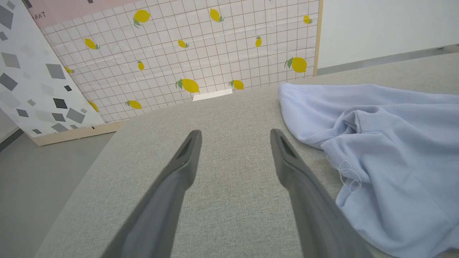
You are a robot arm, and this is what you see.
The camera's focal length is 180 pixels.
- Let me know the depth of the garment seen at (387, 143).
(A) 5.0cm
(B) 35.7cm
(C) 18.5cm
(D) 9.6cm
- (C) 18.5cm
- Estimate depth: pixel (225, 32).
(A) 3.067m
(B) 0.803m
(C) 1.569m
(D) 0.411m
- (B) 0.803m
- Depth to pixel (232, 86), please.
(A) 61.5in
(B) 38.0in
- (B) 38.0in
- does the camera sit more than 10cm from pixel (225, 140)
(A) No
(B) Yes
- (B) Yes
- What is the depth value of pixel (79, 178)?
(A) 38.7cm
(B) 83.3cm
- (B) 83.3cm
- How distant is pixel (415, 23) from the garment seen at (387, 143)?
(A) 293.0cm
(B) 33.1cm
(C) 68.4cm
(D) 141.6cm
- (D) 141.6cm
